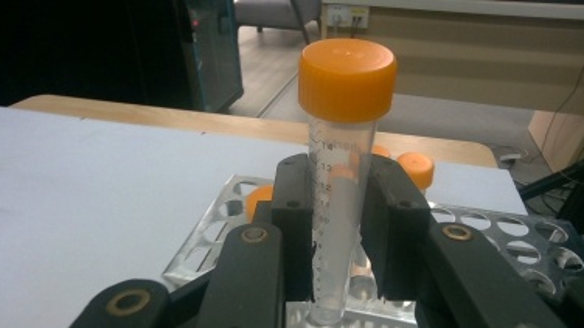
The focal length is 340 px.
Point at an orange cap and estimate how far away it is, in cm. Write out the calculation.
Pixel: (347, 66)
Edge pixels: (298, 80), (393, 80)
Apparent size = 393 − 298 = 95 px
Actual size ≈ 1.8 cm
Depth = focal length × actual size / apparent size = 340 × 1.8 / 95 = 6.4 cm
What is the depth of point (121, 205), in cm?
34.6
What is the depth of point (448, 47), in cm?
135.2
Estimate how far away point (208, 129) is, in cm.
52.0
